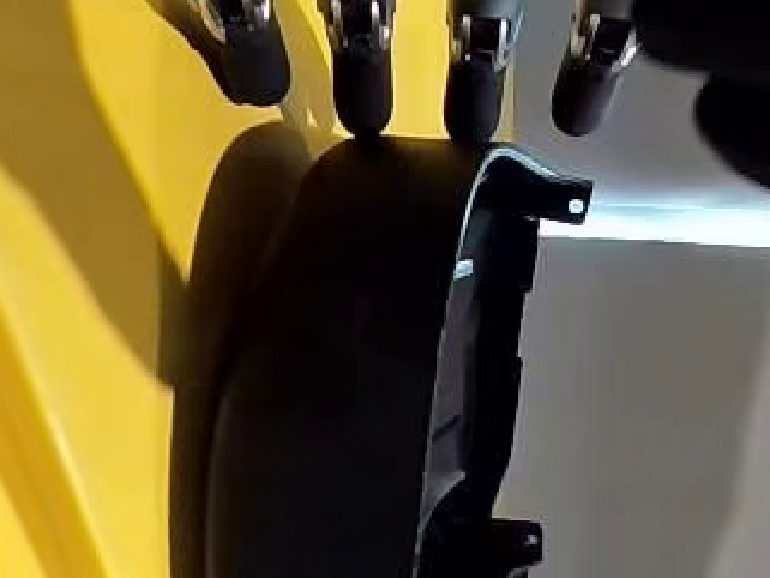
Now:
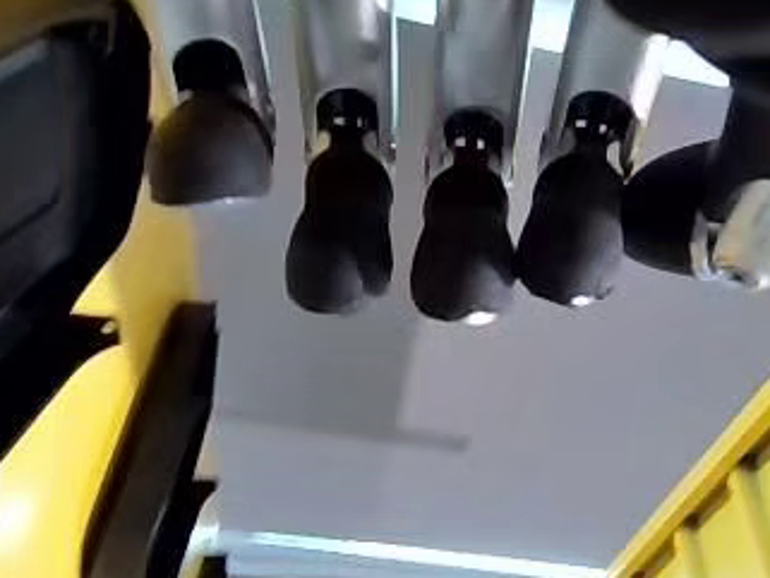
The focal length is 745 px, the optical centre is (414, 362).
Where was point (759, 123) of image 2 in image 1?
on the gripper
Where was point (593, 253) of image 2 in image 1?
moved
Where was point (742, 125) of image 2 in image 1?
on the gripper
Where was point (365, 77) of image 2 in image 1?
moved
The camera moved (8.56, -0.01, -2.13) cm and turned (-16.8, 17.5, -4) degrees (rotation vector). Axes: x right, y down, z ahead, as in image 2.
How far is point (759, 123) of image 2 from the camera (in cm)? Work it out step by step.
In image 1: it moves with the camera, so can't triangulate
Depth by eye ≈ 8.6 cm
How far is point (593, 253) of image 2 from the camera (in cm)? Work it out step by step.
In image 1: it moved, so can't triangulate
Depth by eye ≈ 12.0 cm
